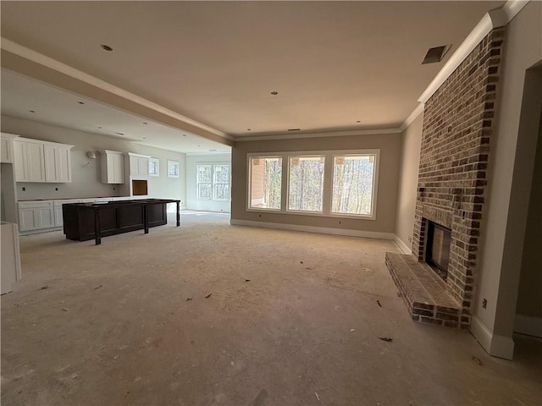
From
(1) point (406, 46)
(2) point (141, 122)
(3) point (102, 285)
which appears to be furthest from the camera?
(2) point (141, 122)

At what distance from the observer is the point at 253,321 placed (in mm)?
2221

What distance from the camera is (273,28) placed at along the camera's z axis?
2.14 metres

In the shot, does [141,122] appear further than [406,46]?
Yes

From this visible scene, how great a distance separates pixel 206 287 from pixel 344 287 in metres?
1.80

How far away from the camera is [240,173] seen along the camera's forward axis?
7.36 metres

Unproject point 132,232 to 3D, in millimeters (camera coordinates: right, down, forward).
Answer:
(-3646, 769, 6027)

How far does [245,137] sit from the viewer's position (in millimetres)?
7160

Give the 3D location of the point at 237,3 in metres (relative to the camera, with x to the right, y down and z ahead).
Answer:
(-0.27, -1.62, 1.86)

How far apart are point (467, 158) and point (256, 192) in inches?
220

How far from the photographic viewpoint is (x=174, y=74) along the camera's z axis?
3105mm

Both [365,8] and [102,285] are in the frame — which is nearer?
[365,8]

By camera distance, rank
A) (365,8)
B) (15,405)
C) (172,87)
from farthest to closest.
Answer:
(172,87) → (365,8) → (15,405)

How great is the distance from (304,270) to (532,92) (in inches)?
119

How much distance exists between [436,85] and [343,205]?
11.7 feet

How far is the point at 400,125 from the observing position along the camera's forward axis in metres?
5.43

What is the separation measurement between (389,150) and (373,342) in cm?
499

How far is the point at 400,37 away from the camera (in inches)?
88.3

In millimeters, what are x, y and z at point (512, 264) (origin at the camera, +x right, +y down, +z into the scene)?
(1862, 473, 1763)

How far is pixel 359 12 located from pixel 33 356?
375 centimetres

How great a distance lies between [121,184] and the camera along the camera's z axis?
26.7ft

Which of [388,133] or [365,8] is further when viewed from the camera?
[388,133]

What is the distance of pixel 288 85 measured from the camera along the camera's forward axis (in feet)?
11.1
